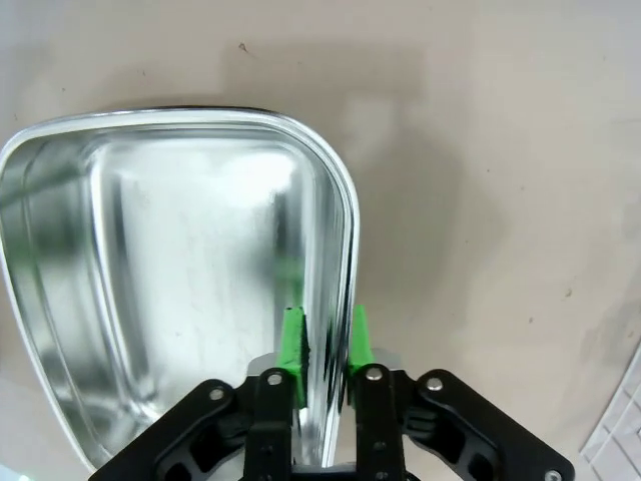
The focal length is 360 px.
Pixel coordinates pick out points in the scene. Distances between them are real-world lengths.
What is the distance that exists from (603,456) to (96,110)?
0.44 metres

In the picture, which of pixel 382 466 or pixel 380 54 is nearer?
pixel 382 466

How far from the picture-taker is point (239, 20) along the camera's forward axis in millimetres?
120

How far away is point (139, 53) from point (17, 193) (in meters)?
0.07

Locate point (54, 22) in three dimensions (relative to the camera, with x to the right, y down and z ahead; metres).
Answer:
(-0.125, -0.107, 0.114)

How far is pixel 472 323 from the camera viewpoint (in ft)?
0.55

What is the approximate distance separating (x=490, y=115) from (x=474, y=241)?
5.5cm

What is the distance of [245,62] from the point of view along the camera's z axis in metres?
0.13

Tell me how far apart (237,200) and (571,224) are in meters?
0.16

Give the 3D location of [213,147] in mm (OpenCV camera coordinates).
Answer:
(-43, -41, 139)

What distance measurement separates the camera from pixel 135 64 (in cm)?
12.5

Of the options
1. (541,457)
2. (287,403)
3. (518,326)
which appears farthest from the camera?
(518,326)

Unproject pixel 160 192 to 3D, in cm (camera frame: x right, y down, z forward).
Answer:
(-6.8, -2.4, 14.5)

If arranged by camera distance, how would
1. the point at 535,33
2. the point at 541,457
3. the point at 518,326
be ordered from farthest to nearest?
the point at 518,326, the point at 535,33, the point at 541,457

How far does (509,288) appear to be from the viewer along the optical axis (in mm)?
161

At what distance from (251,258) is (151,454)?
0.10m

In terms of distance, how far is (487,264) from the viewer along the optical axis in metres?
0.16

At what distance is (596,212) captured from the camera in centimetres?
14.7

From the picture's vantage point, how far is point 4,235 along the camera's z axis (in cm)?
9.5

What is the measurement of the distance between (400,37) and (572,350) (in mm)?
194

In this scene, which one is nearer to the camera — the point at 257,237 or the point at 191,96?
the point at 191,96

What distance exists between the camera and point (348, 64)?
127 millimetres

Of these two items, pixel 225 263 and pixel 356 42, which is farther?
pixel 225 263
